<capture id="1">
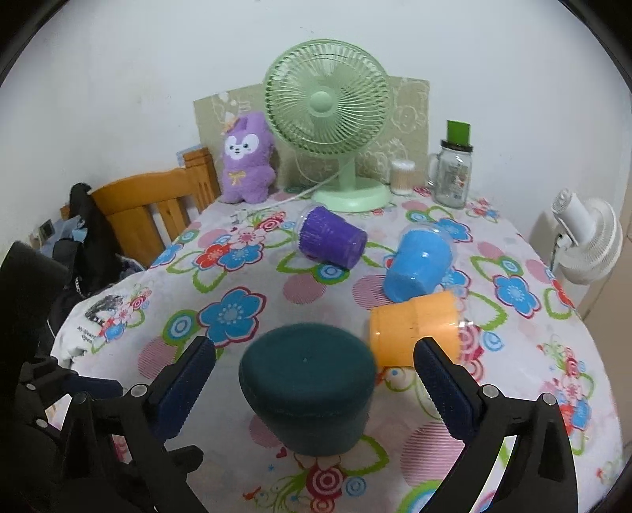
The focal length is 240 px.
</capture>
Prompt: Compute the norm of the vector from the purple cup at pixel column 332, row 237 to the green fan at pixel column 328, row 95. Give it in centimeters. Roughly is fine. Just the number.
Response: 22

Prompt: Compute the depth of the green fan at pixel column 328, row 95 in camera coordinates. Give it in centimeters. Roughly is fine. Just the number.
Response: 30

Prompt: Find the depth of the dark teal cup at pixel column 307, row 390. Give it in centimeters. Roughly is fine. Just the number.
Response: 9

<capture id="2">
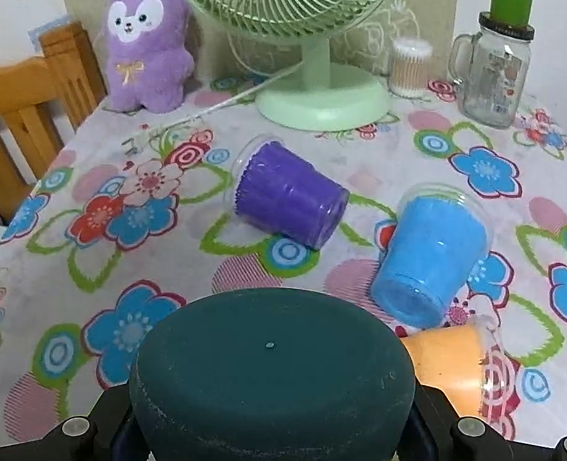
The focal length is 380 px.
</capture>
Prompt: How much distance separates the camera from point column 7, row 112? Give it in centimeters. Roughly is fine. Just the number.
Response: 57

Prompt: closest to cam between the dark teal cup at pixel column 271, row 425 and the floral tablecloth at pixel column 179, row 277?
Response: dark teal cup

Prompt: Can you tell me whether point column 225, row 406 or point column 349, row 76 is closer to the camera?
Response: point column 225, row 406

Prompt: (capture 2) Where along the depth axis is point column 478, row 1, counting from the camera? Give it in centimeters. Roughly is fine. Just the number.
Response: 44

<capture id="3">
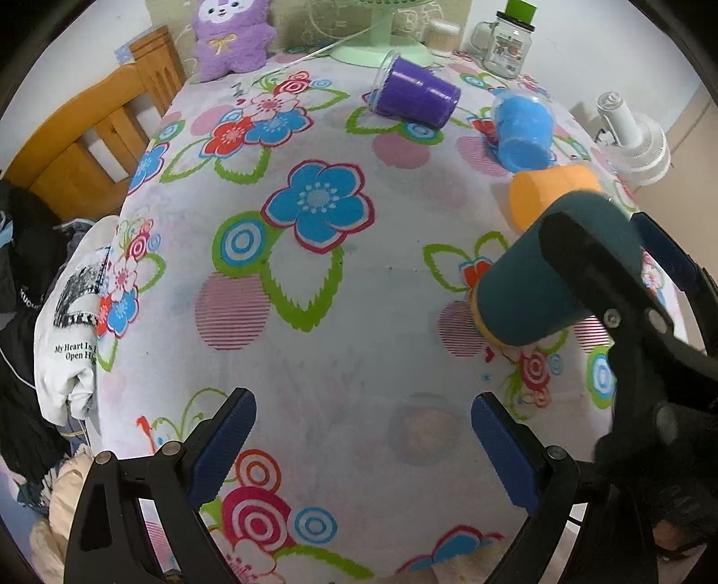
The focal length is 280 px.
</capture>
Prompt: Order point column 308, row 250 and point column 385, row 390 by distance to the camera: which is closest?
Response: point column 385, row 390

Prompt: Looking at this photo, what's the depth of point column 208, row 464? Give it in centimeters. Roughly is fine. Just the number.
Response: 7

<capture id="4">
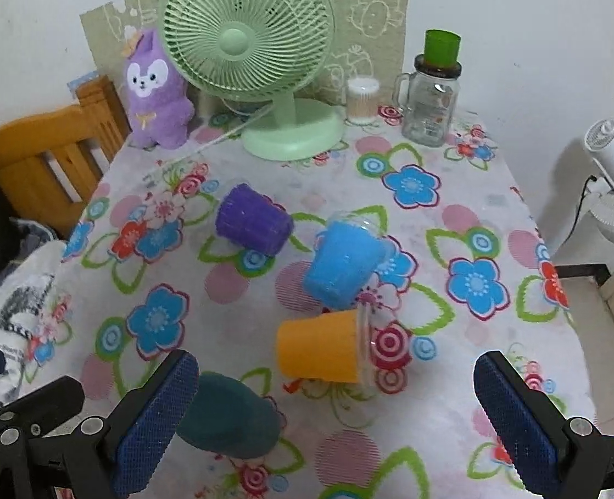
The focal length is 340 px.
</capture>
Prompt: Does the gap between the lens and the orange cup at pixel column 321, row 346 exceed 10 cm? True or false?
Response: True

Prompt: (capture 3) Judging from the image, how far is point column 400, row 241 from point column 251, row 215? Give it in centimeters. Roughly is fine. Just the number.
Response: 12

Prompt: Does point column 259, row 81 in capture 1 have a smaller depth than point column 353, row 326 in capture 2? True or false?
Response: False

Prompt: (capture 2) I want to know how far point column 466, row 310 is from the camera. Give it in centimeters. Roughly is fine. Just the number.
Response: 26

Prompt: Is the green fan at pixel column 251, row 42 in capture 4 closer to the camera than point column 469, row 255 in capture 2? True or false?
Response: False

